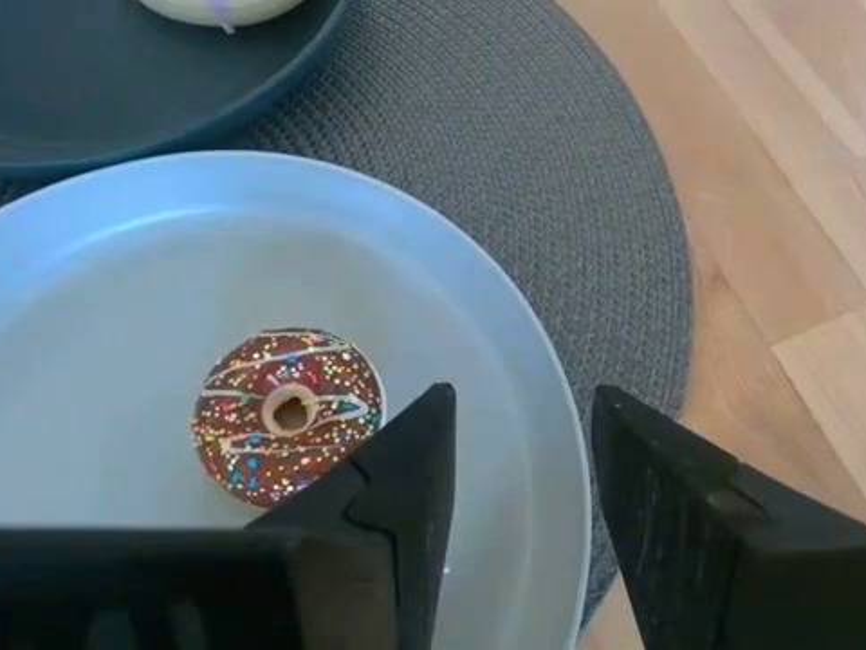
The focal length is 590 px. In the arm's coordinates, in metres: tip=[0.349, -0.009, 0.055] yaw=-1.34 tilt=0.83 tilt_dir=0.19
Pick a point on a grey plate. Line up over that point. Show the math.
Grey plate: at (55, 87)
Spot straight below the gripper: (504, 486)
Gap right in the picture ≈ -0.158 m
Gap up in the picture ≈ 0.137 m
Picture right, in the arm's axes = (cos(yaw), sin(yaw)) = (cos(-1.34), sin(-1.34)) = (0.229, -0.973)
Picture up, in the arm's axes = (-sin(yaw), cos(yaw)) = (0.973, 0.229)
Move = gap right · picture right + gap up · picture up = -0.158 · (0.229, -0.973) + 0.137 · (0.973, 0.229) = (0.097, 0.185) m
Target = tip + move = (0.349, -0.009) + (0.097, 0.185) = (0.446, 0.176) m
Distance to move = √(0.097² + 0.185²) = 0.209 m
Lined up to begin with (within 0.02 m)? 0.209 ≥ 0.02, so no
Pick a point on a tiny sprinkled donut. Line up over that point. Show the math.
Tiny sprinkled donut: at (291, 405)
Spot straight below the gripper: (504, 486)
Gap right in the picture ≈ -0.055 m
Gap up in the picture ≈ 0.017 m
Picture right, in the arm's axes = (cos(yaw), sin(yaw)) = (cos(-1.34), sin(-1.34)) = (0.229, -0.973)
Picture up, in the arm's axes = (-sin(yaw), cos(yaw)) = (0.973, 0.229)
Move = gap right · picture right + gap up · picture up = -0.055 · (0.229, -0.973) + 0.017 · (0.973, 0.229) = (0.004, 0.057) m
Target = tip + move = (0.349, -0.009) + (0.004, 0.057) = (0.353, 0.048) m
Distance to move = √(0.004² + 0.057²) = 0.057 m
Lined up to begin with (within 0.02 m)? 0.057 ≥ 0.02, so no
